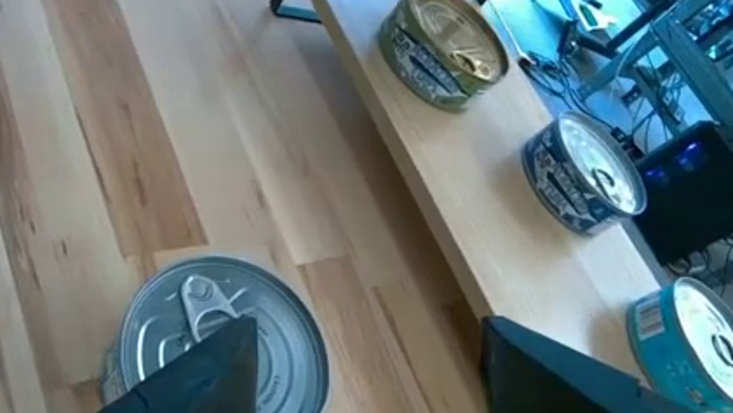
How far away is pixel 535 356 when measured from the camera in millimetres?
87

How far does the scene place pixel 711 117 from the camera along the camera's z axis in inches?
106.29

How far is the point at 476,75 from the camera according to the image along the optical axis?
366mm

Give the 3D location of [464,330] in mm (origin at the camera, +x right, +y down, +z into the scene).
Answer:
(59, 75, 345)

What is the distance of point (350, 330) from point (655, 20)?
10.709ft

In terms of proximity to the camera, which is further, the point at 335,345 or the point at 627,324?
the point at 627,324

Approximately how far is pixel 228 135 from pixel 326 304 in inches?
4.34

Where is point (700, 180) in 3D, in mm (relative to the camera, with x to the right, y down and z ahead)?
(1421, -106, 2526)

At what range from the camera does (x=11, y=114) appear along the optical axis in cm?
24.5

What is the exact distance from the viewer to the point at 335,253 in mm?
316

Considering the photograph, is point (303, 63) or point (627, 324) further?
point (303, 63)

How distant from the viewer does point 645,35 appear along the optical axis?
301.7 centimetres

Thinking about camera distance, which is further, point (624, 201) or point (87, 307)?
point (624, 201)

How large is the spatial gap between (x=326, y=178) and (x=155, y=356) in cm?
17.4

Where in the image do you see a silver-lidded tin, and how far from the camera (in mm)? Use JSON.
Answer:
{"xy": [291, 365], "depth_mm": 226}

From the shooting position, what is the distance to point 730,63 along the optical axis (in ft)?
10.037

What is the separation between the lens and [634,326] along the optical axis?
1.194 ft

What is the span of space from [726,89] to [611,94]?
684 millimetres
